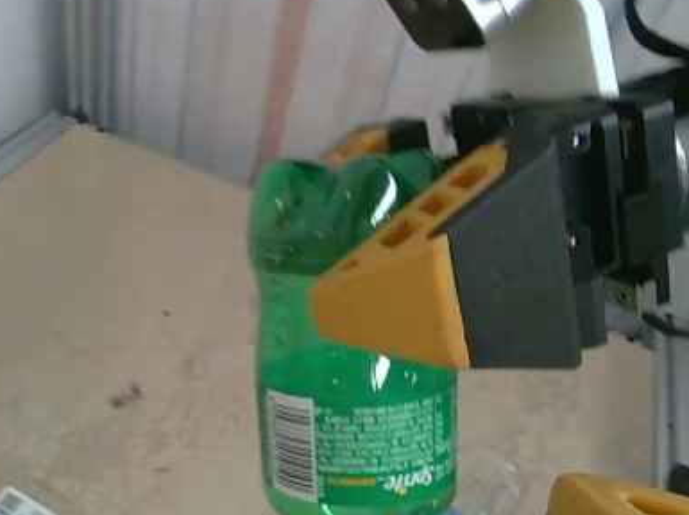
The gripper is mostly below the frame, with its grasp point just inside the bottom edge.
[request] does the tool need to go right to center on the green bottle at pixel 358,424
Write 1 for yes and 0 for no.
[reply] 1
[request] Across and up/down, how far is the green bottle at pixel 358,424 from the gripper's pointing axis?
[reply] right 1.1 in, then down 2.2 in
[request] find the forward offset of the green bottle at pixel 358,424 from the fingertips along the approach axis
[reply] 3.3 in
